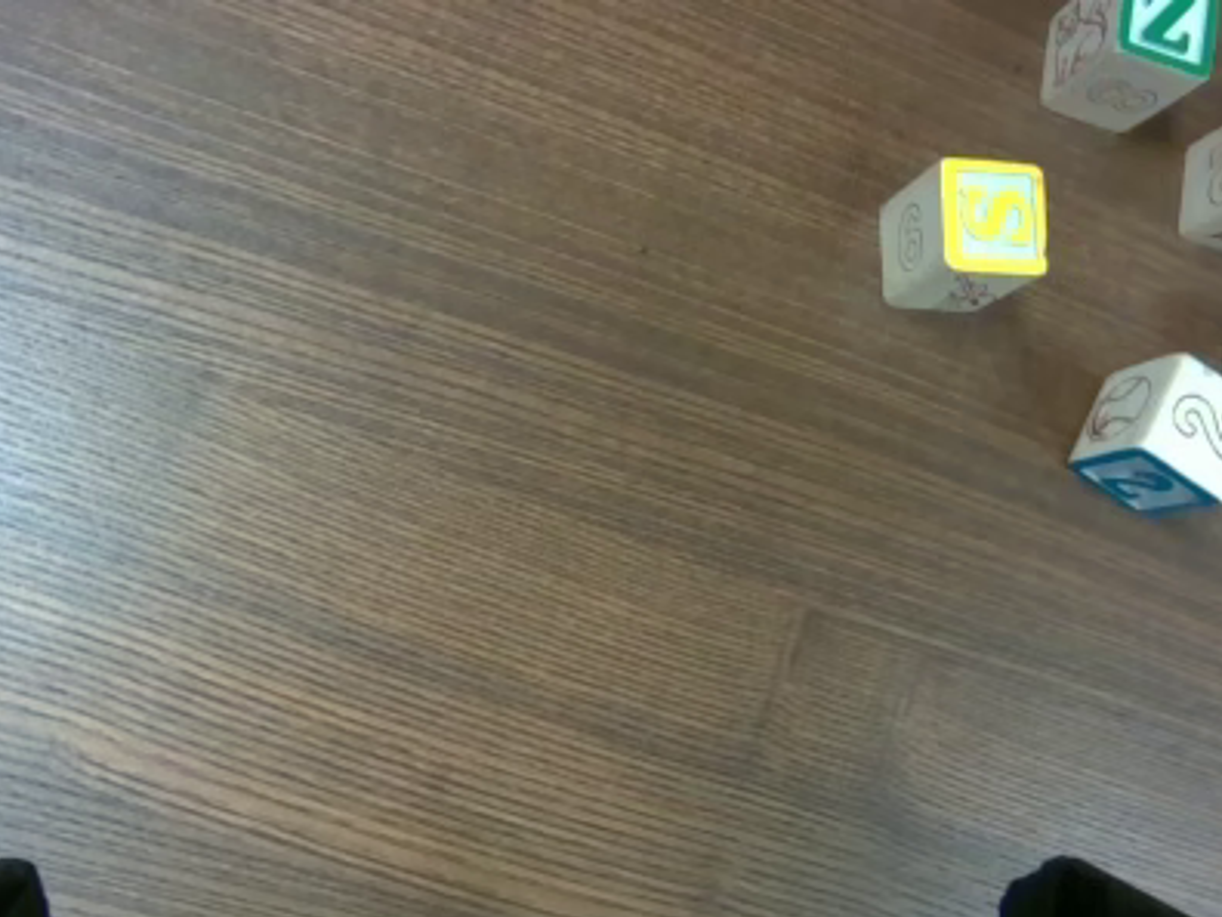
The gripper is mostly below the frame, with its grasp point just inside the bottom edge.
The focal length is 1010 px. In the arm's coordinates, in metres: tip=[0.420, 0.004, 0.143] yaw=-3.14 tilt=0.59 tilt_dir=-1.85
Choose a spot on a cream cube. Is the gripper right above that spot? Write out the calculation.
Cream cube: at (964, 230)
Spot straight below the gripper: (427, 761)
Offset right in the image ≈ 0.130 m
Offset up in the image ≈ 0.135 m
Image right, in the arm's axes = (cos(yaw), sin(yaw)) = (cos(-3.14), sin(-3.14)) = (-1.000, -0.002)
Image up, in the arm's axes = (-sin(yaw), cos(yaw)) = (0.002, -1.000)
Move = offset right · image right + offset up · image up = 0.130 · (-1.000, -0.002) + 0.135 · (0.002, -1.000) = (-0.130, -0.135) m
Goal = tip + move = (0.420, 0.004) + (-0.130, -0.135) = (0.290, -0.131) m
Length of the move = √((-0.130)² + (-0.135)²) = 0.187 m
Lined up (within 0.02 m)? 0.187 ≥ 0.02, so no
